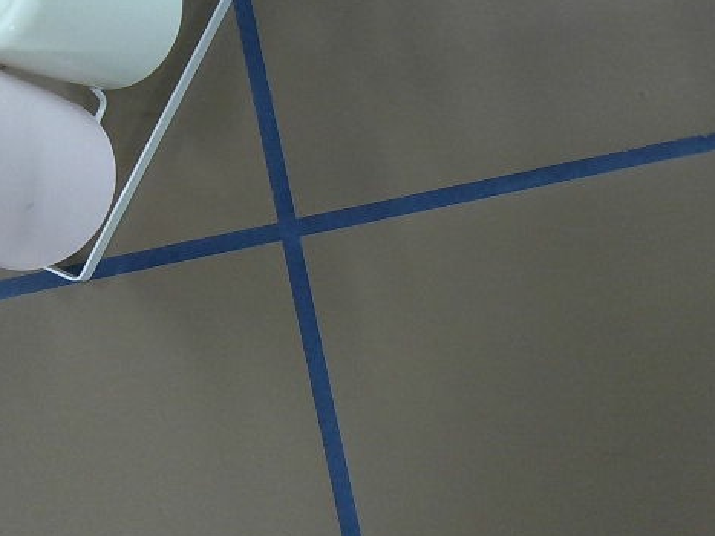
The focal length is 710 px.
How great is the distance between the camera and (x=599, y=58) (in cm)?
39.0

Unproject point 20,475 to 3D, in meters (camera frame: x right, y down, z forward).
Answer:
(-0.175, 0.108, 0.369)

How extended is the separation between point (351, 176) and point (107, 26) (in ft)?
0.520

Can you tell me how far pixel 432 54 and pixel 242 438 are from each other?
0.754 ft

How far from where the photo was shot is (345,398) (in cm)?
37.9

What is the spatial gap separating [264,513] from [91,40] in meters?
0.247

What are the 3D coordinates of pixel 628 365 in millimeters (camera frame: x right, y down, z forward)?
(144, 52, 386)

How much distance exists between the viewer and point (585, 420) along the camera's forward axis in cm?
38.4

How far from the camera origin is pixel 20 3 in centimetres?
22.4

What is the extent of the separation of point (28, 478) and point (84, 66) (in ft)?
0.731

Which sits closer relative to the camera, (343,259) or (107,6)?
(107,6)

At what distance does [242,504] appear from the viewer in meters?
0.374

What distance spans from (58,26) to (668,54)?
0.315 meters

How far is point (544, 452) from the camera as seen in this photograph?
382mm

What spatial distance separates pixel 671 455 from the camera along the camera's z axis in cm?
38.5

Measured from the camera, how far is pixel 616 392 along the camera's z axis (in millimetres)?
385

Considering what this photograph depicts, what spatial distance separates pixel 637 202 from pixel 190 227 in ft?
0.792

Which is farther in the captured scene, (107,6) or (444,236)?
(444,236)

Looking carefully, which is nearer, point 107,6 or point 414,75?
point 107,6

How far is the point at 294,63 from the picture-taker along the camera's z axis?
1.255ft

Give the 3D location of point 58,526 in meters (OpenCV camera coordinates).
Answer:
(-0.154, 0.133, 0.370)
